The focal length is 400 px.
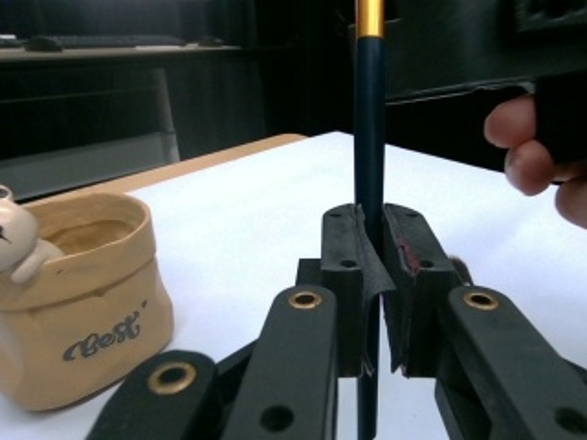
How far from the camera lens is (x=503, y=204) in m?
0.378

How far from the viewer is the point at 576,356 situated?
0.207 metres

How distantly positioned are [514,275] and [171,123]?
1.688 metres

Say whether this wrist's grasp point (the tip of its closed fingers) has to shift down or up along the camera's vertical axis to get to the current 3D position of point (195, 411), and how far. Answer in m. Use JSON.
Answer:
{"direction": "down", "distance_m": 0.017}

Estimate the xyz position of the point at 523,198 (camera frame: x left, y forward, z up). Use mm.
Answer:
(-237, 387, 22)

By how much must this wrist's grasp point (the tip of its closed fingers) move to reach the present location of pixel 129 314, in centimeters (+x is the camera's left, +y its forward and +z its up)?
(9.7, 8.3, -3.7)

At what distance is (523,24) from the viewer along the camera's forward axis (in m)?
0.077

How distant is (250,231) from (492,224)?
0.707 feet

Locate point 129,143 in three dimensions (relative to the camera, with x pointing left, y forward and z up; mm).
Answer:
(674, 1717, 316)

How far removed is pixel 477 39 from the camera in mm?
77

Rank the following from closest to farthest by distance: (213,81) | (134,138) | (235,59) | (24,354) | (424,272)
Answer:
1. (424,272)
2. (24,354)
3. (235,59)
4. (134,138)
5. (213,81)

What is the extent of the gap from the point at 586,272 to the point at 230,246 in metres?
0.271

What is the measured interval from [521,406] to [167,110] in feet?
6.005

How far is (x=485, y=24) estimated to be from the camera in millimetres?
76

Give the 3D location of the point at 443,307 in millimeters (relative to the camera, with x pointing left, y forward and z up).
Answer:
(-27, 71, -16)

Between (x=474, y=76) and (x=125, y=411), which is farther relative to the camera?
(x=474, y=76)

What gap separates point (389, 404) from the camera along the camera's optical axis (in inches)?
7.43

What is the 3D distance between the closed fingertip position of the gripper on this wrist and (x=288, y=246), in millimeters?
210

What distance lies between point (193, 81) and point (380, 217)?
6.980ft

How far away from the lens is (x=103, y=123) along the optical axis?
1.641 m

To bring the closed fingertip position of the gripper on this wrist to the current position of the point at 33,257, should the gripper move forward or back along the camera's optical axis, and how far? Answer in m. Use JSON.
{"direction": "forward", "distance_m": 0.051}

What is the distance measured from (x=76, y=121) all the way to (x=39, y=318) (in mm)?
1634

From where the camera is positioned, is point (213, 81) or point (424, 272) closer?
point (424, 272)

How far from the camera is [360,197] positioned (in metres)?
0.089

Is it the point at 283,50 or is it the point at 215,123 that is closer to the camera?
the point at 283,50

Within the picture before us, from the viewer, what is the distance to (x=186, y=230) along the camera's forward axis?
348mm

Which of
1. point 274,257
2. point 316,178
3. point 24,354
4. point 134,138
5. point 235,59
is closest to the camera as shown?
point 24,354
